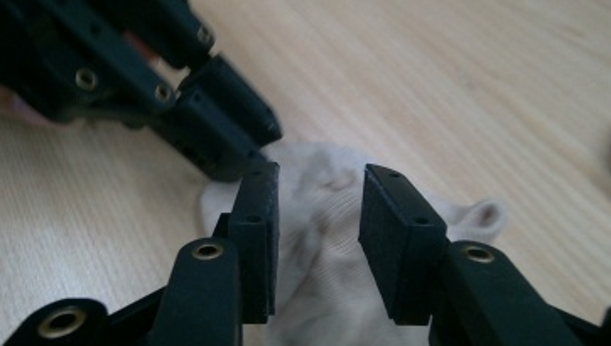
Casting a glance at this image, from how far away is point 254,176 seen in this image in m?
0.09

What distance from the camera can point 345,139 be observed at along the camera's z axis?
17.4 cm

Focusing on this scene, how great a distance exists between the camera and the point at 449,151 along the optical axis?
179 millimetres

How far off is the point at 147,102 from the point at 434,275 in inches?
3.36

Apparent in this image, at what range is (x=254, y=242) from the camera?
2.77 inches

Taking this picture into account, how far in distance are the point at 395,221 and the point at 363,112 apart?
116 millimetres

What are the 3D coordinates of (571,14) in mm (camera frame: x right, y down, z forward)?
(191, -114, 273)

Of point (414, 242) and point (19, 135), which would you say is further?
point (19, 135)

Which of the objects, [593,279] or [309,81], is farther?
[309,81]

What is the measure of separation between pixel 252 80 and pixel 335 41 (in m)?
0.06

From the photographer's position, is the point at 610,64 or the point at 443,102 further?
the point at 610,64

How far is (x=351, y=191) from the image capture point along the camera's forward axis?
14.0 cm

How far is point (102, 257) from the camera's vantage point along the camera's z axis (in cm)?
12.7

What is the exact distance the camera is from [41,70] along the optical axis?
85 millimetres

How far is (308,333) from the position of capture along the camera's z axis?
119 millimetres

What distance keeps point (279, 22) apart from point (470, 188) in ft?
0.46

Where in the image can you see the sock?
(331, 259)

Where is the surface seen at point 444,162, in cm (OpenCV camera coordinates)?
(6.5, -0.5, 17.4)
